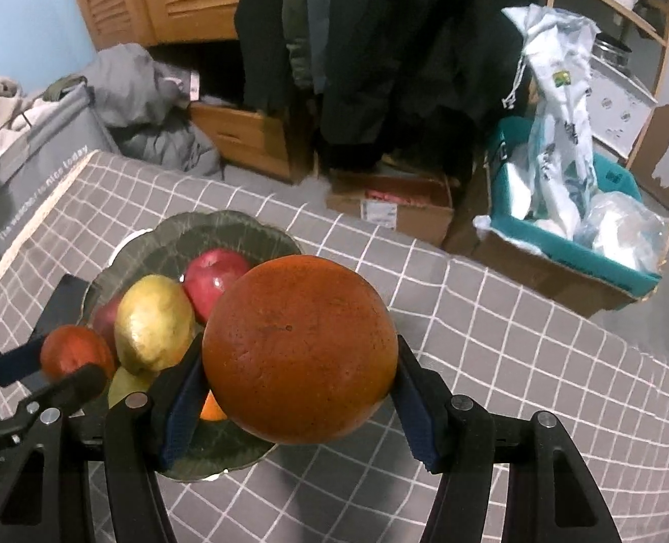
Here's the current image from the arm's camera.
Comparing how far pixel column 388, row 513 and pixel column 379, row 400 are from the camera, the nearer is pixel column 379, row 400.
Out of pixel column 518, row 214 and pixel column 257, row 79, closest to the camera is pixel column 518, row 214.
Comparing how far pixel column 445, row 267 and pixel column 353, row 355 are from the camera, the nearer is pixel column 353, row 355.
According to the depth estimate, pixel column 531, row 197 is 421 millimetres from the camera.
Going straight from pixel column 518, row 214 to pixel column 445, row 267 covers 231 millimetres.
